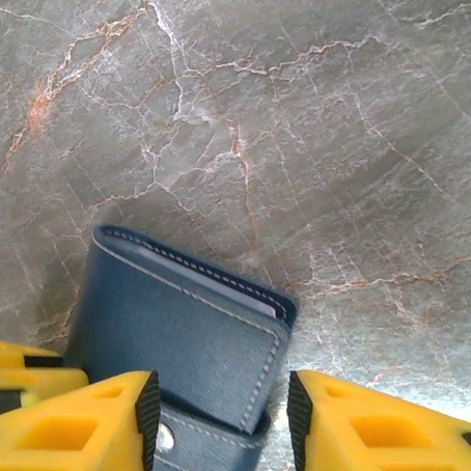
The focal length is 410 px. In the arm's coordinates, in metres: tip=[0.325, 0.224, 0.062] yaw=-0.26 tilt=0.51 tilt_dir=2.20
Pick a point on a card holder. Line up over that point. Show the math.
Card holder: at (187, 333)
Where the gripper would land: (261, 344)
Error right in the picture ≈ -0.023 m
Error up in the picture ≈ 0.001 m
Picture right, in the arm's axes = (cos(yaw), sin(yaw)) = (cos(-0.26), sin(-0.26)) = (0.966, -0.257)
Picture up, in the arm's axes = (-sin(yaw), cos(yaw)) = (0.257, 0.966)
Move = error right × picture right + error up × picture up = -0.023 × (0.966, -0.257) + 0.001 × (0.257, 0.966) = (-0.022, 0.007) m
Goal = tip + move = (0.325, 0.224) + (-0.022, 0.007) = (0.303, 0.231) m
Length of the move = √((-0.022)² + 0.007²) = 0.023 m
Lined up to begin with (within 0.02 m)? 0.023 ≥ 0.02, so no
